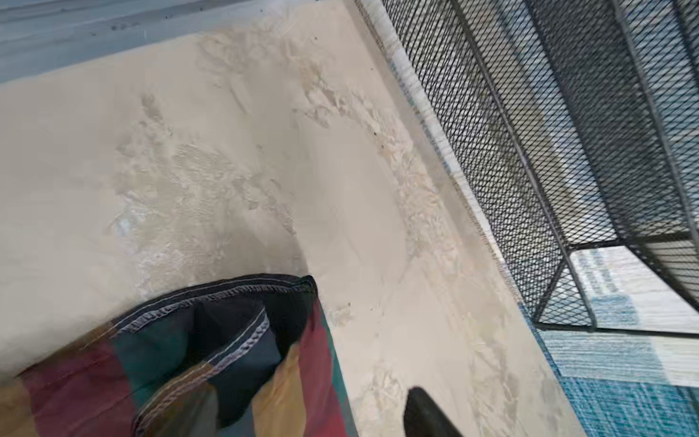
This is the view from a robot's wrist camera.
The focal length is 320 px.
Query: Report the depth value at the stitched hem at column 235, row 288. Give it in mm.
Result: About 201 mm.
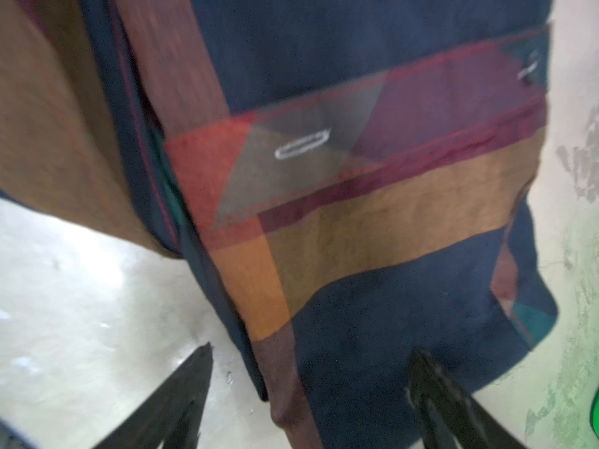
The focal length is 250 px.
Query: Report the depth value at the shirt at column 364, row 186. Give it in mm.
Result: About 96 mm.
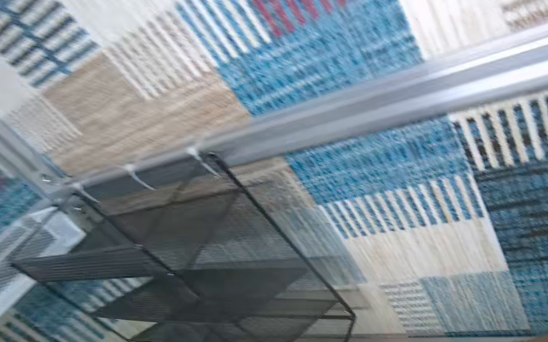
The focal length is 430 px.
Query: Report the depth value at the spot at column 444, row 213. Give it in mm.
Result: About 470 mm.
